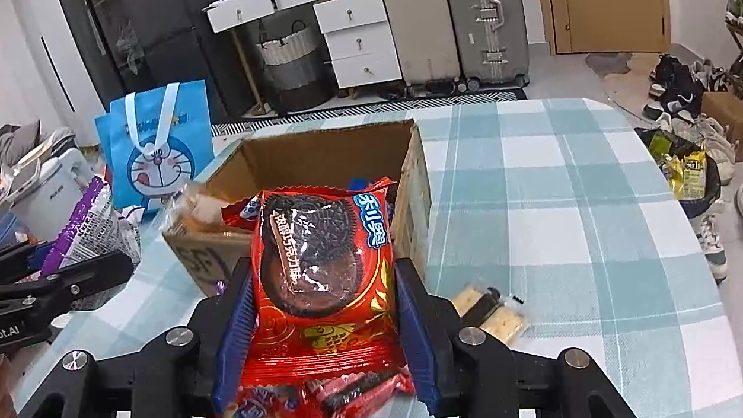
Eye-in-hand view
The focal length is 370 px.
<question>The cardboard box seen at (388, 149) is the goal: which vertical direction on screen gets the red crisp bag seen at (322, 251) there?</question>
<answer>up</answer>
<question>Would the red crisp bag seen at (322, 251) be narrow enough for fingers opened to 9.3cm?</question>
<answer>yes</answer>
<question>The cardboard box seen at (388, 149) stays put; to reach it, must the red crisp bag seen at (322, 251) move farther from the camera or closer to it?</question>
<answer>farther</answer>
